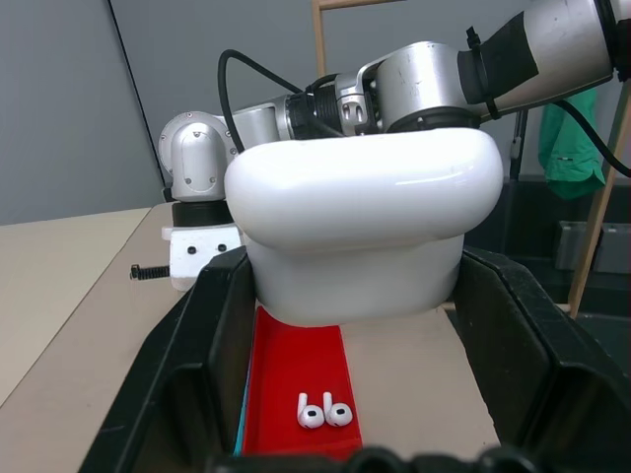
Answer this for the image: the case at pixel (366,226) closer to the camera than pixel (65,412)? Return a boolean.
True
Depth reading at pixel (396,208)?
6.9 centimetres.
Please tell me whether pixel (501,350) or pixel (303,314) is farther from the camera.
Pixel (303,314).
From this vantage point, how far off is pixel (409,215)?
7.0 centimetres.
Give the depth of pixel (56,305) relative to the camera.
42.8 centimetres.
